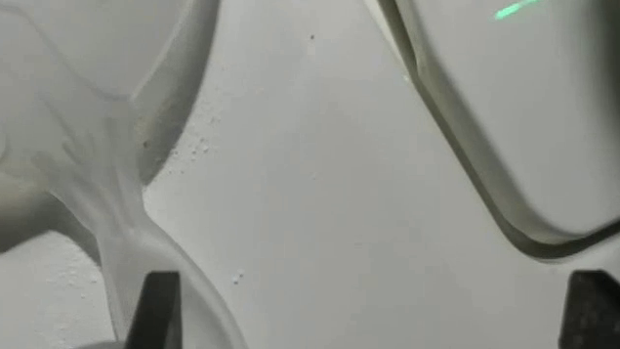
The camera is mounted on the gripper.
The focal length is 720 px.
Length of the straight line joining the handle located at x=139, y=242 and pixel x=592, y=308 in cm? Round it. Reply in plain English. It comes to 14cm.
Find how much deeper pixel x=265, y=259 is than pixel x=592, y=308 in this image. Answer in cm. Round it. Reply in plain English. Just about 8cm.
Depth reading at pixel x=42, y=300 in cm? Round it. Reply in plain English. That's 23cm.
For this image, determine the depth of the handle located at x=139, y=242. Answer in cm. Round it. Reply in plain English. The handle located at x=139, y=242 sits about 23cm away.
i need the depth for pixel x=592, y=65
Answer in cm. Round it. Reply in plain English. Around 26cm.
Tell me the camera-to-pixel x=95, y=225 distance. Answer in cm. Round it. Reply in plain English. Somewhere near 23cm.
